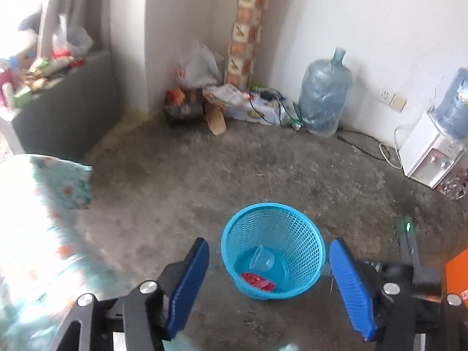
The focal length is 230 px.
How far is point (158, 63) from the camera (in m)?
0.939
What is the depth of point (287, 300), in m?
0.660
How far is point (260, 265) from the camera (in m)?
0.687
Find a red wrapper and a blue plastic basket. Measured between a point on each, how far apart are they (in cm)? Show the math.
Red wrapper: pixel (257, 280), depth ≈ 64.6 cm
Blue plastic basket: pixel (297, 235), depth ≈ 64.2 cm
Difference in the image plane ≈ 18.1 cm
Depth difference = 64.6 - 64.2 = 0.4 cm
Total distance = √(difference in the image plane² + depth difference²) = √(18.1² + 0.4²) = 18.1 cm
